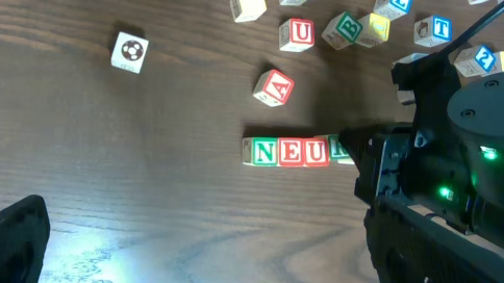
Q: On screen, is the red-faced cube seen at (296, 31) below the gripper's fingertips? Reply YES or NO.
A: NO.
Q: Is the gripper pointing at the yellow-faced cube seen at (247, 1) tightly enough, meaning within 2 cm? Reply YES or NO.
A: NO
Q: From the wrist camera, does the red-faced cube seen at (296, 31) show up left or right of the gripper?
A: Easy: right.
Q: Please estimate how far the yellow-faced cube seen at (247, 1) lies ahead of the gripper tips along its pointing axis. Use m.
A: Roughly 0.32 m.
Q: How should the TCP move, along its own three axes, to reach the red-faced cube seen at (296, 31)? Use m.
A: It's 0.11 m to the right, 0.03 m down and 0.31 m forward.
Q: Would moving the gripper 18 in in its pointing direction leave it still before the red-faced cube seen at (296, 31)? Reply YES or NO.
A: NO
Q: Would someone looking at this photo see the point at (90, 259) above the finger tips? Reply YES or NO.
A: NO.
